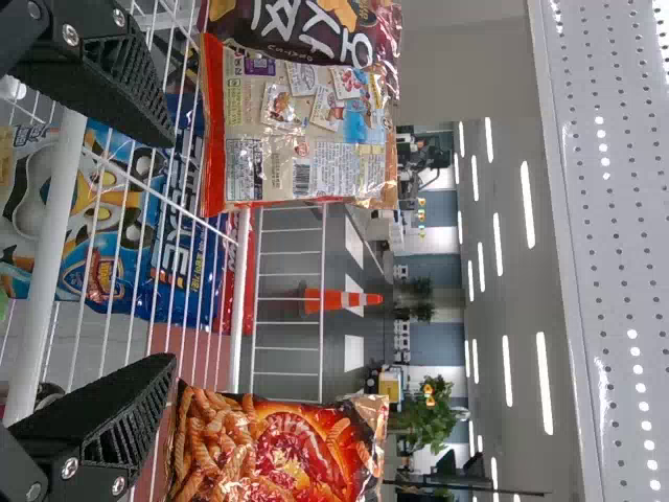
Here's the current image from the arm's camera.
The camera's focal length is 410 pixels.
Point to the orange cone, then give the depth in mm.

column 341, row 301, 3498 millimeters

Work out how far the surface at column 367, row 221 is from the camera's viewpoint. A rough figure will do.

6183 millimeters

